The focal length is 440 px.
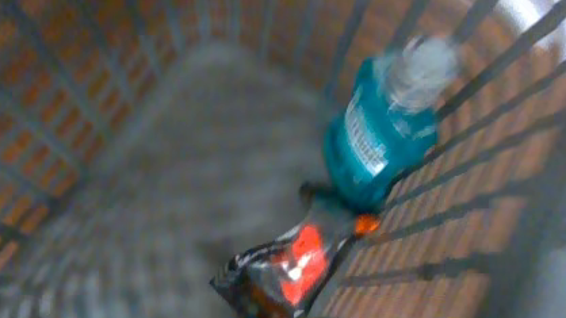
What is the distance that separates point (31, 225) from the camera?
33.5 cm

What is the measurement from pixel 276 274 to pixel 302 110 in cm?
15.6

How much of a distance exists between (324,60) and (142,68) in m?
0.15

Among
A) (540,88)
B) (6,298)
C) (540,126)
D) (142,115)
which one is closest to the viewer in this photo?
(540,126)

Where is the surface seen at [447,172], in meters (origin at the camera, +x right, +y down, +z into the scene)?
(0.102, 0.009, 0.275)

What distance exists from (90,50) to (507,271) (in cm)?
28.3

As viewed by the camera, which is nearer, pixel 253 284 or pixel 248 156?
pixel 253 284

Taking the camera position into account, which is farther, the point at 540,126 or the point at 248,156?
the point at 248,156

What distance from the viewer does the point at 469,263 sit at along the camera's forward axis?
17.9 centimetres

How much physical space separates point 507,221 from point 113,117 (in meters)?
0.30

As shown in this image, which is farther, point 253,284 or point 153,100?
point 153,100

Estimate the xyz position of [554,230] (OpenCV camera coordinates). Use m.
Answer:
(0.088, 0.023, 0.142)

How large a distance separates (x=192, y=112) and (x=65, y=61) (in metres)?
0.13

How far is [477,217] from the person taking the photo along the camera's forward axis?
7.83 inches

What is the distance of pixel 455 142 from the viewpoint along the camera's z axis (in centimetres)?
29.2

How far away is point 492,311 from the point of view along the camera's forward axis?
14.4 centimetres

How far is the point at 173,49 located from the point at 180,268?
0.631ft

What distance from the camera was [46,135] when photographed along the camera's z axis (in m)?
0.31

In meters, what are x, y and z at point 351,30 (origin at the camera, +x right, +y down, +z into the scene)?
(0.050, -0.095, 0.335)

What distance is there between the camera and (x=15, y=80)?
0.851 ft

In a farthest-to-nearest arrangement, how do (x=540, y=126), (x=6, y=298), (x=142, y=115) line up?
1. (x=142, y=115)
2. (x=6, y=298)
3. (x=540, y=126)

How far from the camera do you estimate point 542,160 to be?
0.583 feet

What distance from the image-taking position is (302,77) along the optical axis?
41.1 cm
